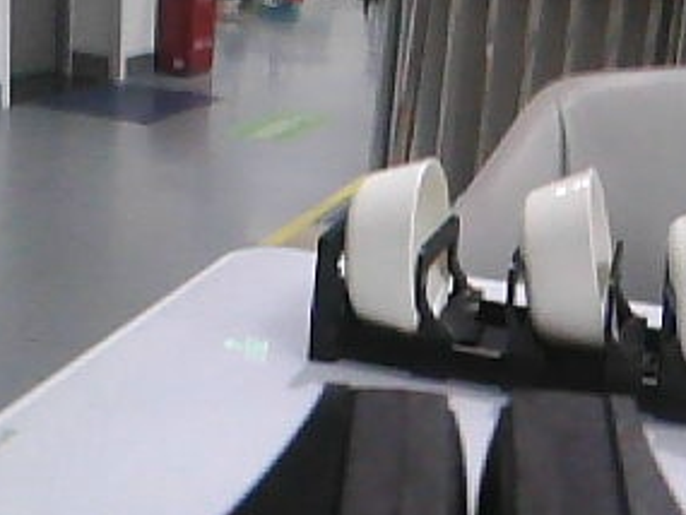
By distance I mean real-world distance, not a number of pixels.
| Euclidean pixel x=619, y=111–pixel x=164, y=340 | 48.1 cm |
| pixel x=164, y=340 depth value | 76.4 cm |
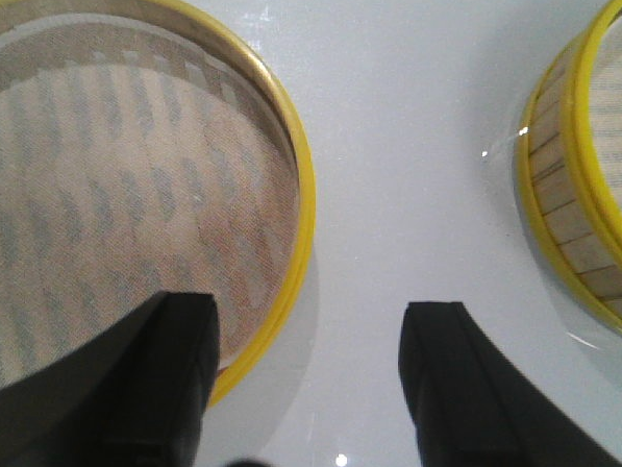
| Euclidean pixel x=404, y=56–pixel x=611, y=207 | 15.3 cm |
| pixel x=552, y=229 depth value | 27.8 cm |
